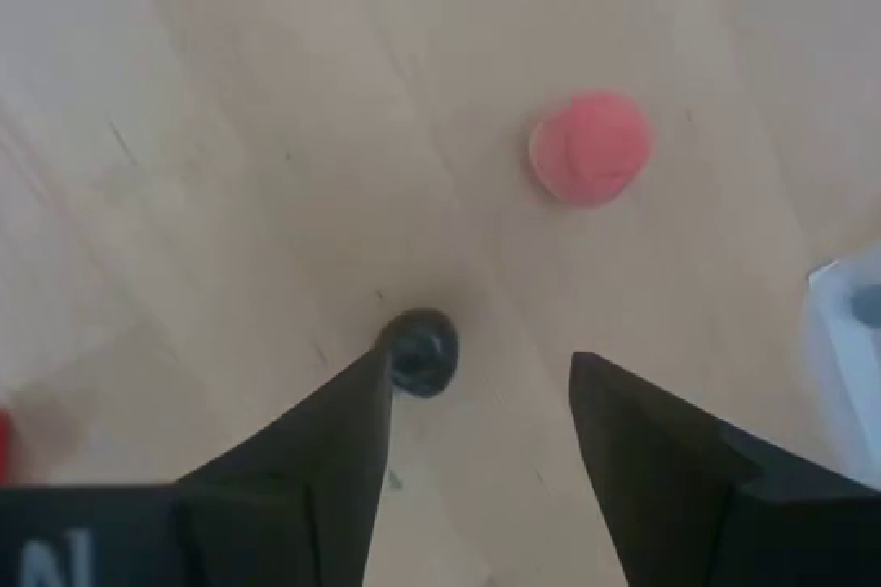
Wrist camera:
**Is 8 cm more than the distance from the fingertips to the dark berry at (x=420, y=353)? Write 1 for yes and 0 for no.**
1

